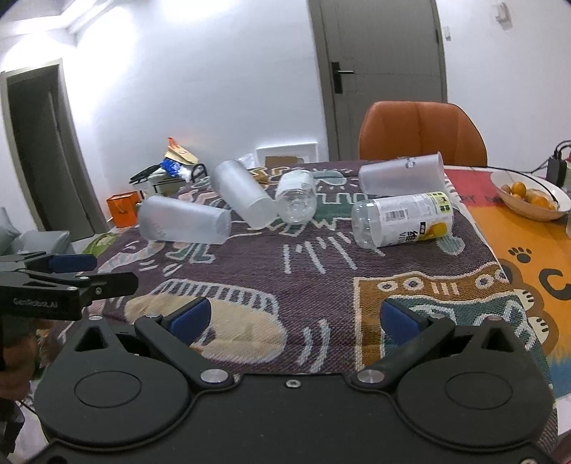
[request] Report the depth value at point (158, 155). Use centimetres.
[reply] 203.3 cm
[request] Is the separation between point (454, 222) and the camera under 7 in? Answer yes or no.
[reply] no
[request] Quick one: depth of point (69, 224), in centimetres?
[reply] 229.2 cm
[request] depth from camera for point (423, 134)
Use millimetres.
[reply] 802 mm
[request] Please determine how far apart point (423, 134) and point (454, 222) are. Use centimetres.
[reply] 62.9 cm
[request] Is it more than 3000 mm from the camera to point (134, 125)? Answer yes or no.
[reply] no
